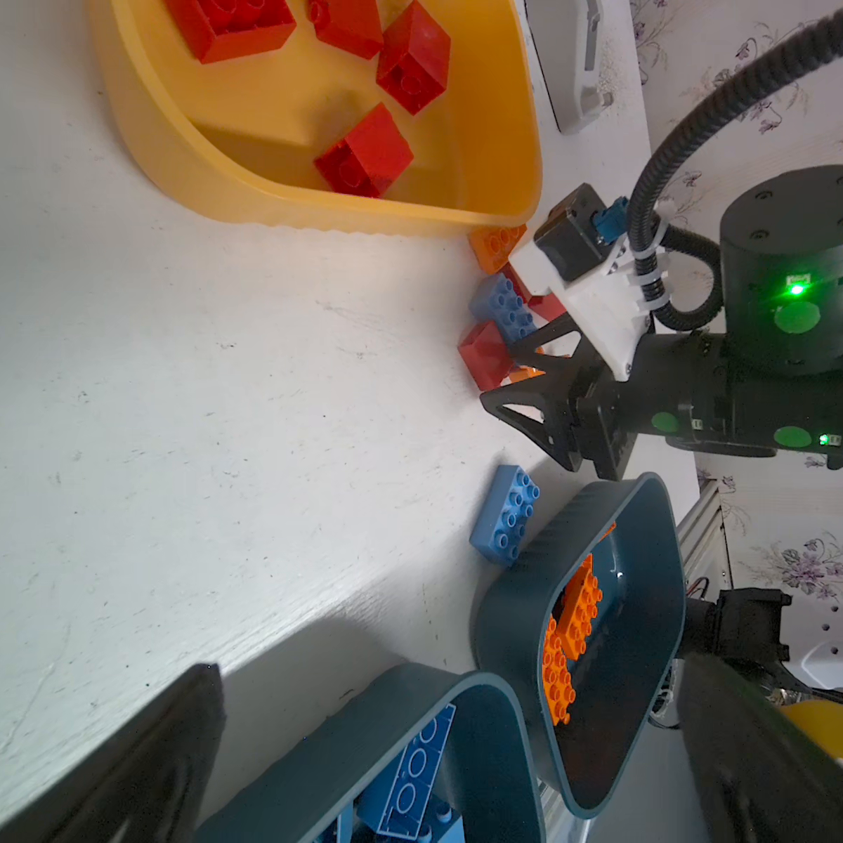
To bring the tool in line with the blue brick at column 500, row 522, nudge it right.
To bring the tool in line with the yellow tub at column 224, row 130, nudge it left.
To bring the jaws onto the yellow tub at column 224, row 130 vertically in the wrist view, the gripper should travel 0.10 m up.
The forward distance from the fingertips along the approach axis to the blue brick at column 500, row 522 is 0.21 m.
The along-axis distance from the fingertips to the yellow tub at column 224, row 130 works out to 0.20 m.
